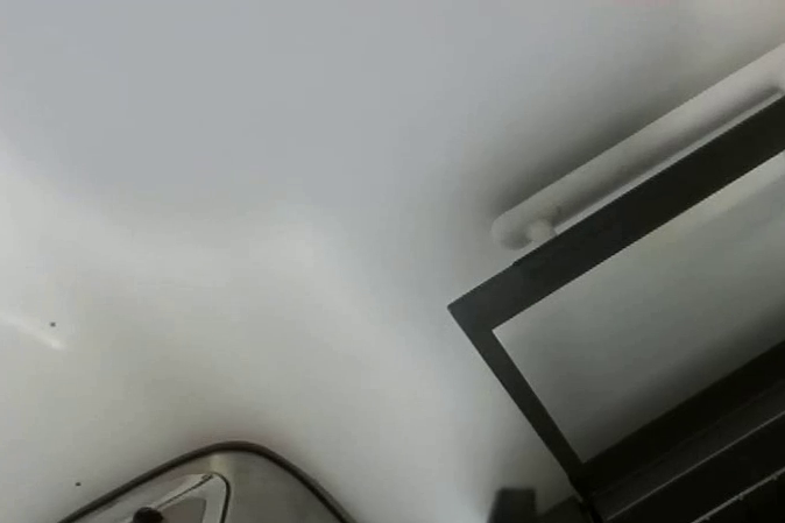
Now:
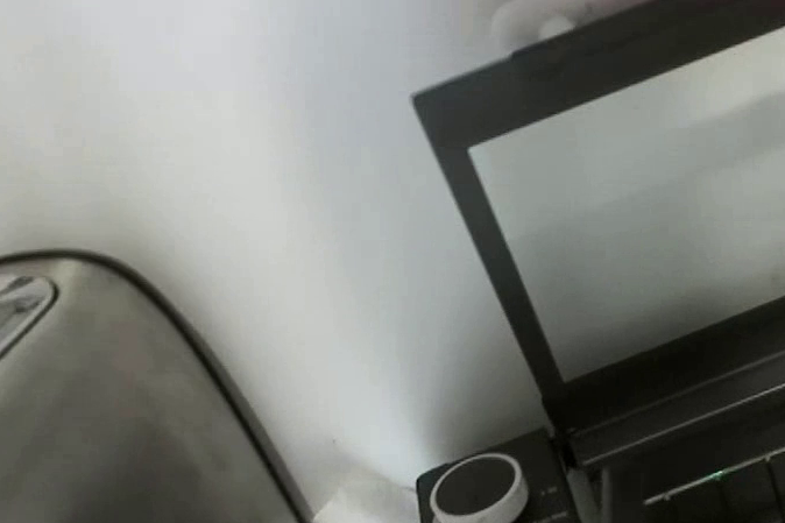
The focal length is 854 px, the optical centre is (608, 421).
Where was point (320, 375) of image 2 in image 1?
[403, 489]
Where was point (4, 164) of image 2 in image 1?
[166, 397]
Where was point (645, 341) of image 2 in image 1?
[638, 416]
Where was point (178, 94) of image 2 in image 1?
[279, 326]
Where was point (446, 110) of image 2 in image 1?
[472, 308]
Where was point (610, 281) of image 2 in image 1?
[604, 381]
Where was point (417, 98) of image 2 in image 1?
[451, 306]
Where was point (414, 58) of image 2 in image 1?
[438, 267]
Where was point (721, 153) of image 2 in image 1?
[670, 278]
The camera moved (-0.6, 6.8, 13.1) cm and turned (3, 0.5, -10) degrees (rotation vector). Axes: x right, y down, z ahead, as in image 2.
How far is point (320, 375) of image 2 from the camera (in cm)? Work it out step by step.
Match in image 1: (403, 489)
Lens distortion: small
Corrected for the turn = (403, 489) rotated by (-3, -0.5, 10) degrees = (382, 497)
Parallax in y = 497 − 375 = 122 px
Pixels from centre = 497 − 421 = 76 px
Depth = (focal length × move down − pixels from centre × move ahead) / parallax = (854 × 6.8 − 76 × 13.1) / 122 = (5807.2 − 995.6) / 122 = 4811.6 / 122 = 39.4 cm
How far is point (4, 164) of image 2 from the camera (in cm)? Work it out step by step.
Match in image 1: (166, 397)
Lens distortion: small
Corrected for the turn = (166, 397) rotated by (-3, -0.5, 10) degrees = (165, 364)
Parallax in y = 364 − 164 = 200 px
Pixels from centre = 364 − 421 = -57 px
Depth = (focal length × move down − pixels from centre × move ahead) / parallax = (854 × 6.8 − (-57) × 13.1) / 200 = (5807.2 − (-746.7)) / 200 = 6553.9 / 200 = 32.8 cm
